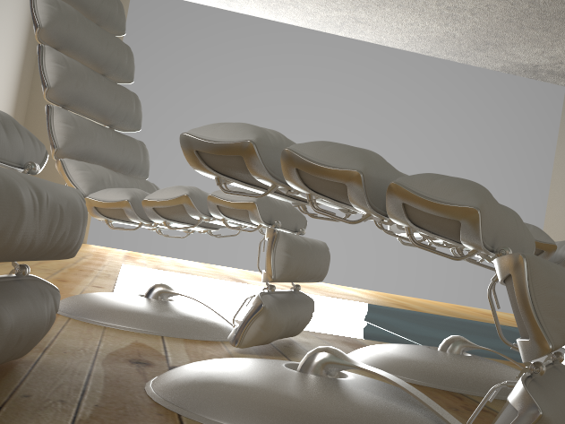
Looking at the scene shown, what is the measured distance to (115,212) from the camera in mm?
1977

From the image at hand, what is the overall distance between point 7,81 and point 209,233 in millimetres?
4451

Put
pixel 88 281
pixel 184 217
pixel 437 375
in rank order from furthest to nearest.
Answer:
pixel 88 281 → pixel 184 217 → pixel 437 375

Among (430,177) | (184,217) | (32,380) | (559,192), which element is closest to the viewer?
(430,177)

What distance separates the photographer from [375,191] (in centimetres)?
109

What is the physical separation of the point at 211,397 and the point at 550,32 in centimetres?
633

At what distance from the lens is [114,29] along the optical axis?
2533 mm

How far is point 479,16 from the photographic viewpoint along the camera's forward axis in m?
6.64

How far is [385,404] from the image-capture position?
119 cm

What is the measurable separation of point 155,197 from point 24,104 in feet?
18.8

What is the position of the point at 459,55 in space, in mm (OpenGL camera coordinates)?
(1759, 1553, -7877)

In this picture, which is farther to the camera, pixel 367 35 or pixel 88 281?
pixel 367 35

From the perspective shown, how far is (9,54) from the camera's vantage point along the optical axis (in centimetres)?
610

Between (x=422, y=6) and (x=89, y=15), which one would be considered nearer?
(x=89, y=15)

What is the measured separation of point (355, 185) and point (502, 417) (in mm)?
343

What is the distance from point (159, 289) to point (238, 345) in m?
0.41

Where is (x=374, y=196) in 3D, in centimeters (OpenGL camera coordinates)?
(13, 2, -109)

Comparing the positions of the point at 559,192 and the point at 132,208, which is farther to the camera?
the point at 559,192

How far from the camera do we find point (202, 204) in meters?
1.98

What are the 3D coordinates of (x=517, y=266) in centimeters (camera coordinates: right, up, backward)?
(28, -6, -94)

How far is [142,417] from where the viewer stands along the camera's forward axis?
107 centimetres

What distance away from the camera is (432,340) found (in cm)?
315

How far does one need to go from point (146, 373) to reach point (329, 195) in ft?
1.67
